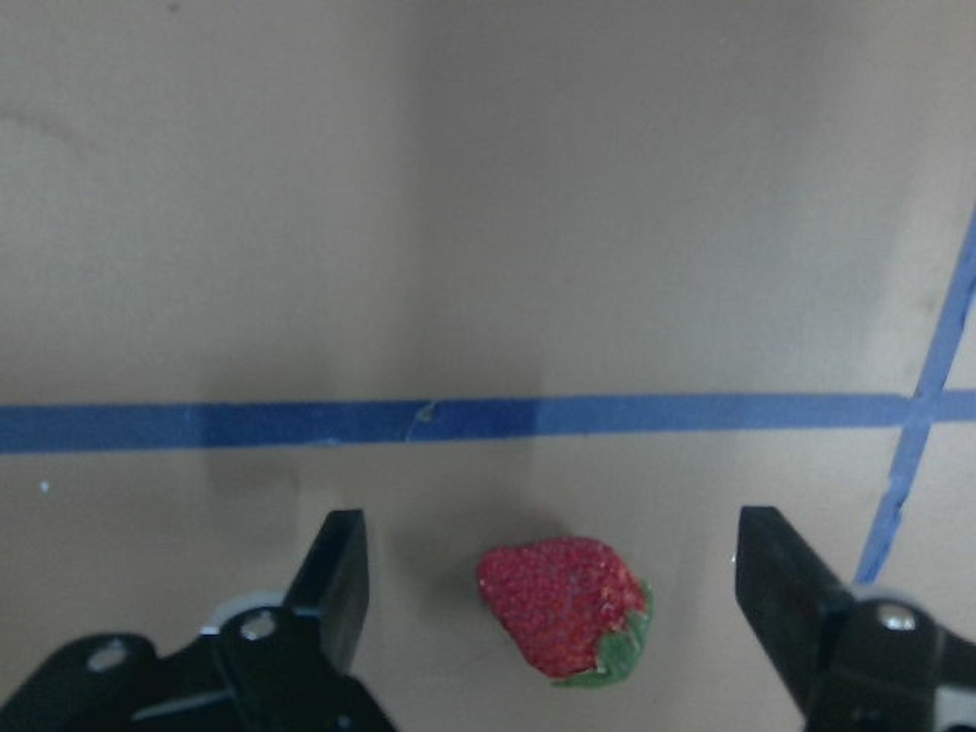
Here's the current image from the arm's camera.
teleop check: sideways distance from claw to the strawberry? Use metres. right 0.003m
